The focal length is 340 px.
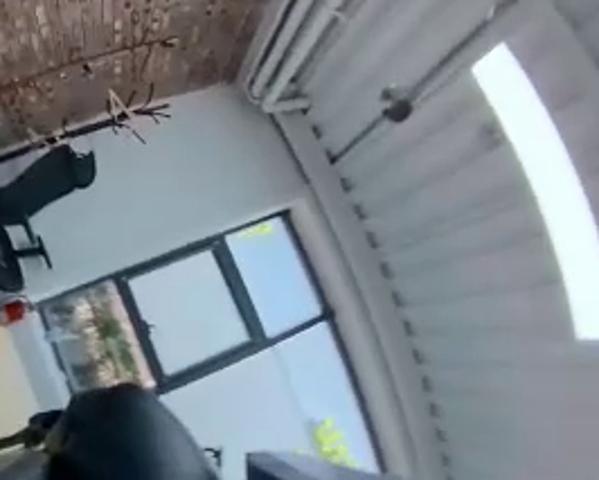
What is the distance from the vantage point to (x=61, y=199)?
1.901 m

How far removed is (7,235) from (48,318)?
735 millimetres

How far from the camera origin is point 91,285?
2.099m

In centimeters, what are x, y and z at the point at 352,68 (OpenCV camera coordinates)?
(42.2, -116.6, 242.5)

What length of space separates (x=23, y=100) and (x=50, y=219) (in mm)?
819

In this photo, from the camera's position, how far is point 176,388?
85.86 inches

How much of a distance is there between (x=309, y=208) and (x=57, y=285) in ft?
6.539

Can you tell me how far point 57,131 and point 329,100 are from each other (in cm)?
206.2

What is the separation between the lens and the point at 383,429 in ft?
9.171

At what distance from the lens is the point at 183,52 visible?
2.169 m

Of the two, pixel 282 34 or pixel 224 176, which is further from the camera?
pixel 224 176

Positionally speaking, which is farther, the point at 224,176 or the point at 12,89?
the point at 224,176

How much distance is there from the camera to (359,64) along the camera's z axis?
2.361 m

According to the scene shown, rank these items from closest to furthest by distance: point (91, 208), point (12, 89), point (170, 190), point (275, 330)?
point (12, 89) → point (91, 208) → point (170, 190) → point (275, 330)

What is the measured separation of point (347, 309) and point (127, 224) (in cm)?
181.4

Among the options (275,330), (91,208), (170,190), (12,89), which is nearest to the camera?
(12,89)

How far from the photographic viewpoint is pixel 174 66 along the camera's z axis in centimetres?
223.2

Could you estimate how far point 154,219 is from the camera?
2218 mm

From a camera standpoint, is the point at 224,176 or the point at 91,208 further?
the point at 224,176

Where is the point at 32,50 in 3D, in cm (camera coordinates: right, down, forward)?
(-129.7, -111.5, 134.7)

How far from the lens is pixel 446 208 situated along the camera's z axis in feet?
7.448

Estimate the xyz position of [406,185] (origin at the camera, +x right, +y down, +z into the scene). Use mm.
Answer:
(720, -359, 2456)

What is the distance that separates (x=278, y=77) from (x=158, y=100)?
3.058ft
